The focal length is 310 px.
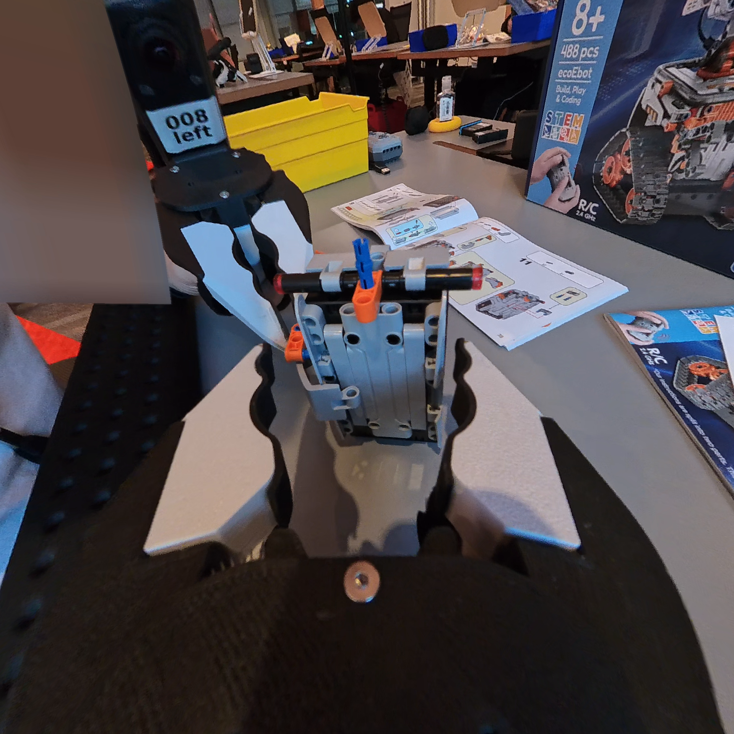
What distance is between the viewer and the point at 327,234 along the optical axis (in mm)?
409

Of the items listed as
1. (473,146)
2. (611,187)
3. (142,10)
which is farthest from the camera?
(473,146)

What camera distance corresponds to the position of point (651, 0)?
221 mm

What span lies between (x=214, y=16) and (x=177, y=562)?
7.79 meters

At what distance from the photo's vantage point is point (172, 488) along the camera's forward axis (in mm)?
69

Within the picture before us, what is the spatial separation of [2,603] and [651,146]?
0.51m

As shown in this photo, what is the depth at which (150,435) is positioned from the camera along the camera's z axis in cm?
19.4

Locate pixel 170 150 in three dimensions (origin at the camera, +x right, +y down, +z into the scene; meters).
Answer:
(-0.125, -0.137, 0.196)

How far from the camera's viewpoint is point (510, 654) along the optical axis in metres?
0.04

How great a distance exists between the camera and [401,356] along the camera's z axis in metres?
0.12

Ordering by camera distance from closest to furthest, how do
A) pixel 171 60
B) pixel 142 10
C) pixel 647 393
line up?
pixel 142 10 < pixel 171 60 < pixel 647 393

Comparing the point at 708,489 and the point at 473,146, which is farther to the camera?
the point at 473,146

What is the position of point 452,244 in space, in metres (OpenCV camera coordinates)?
(0.090, -0.130, 0.327)

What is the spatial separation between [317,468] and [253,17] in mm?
2240

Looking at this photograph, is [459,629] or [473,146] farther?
[473,146]

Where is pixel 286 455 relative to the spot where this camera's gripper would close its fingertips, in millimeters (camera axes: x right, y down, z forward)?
(-50, 69, 43)

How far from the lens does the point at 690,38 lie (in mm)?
211

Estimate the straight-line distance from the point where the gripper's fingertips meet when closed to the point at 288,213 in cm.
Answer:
10.2

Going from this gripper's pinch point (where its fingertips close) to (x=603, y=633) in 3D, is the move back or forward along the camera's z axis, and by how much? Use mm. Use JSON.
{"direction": "back", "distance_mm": 106}

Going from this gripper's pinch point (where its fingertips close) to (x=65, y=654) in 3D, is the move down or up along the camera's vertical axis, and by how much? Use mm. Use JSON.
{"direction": "down", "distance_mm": 56}

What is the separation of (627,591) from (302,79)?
1.91 meters

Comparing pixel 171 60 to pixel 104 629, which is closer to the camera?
pixel 104 629

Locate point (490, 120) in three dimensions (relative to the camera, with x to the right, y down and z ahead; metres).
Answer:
(0.268, -0.535, 0.669)

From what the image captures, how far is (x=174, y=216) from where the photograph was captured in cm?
18.4

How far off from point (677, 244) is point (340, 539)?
35.9 cm

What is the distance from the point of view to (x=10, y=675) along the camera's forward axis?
123 mm

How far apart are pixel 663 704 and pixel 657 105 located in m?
0.37
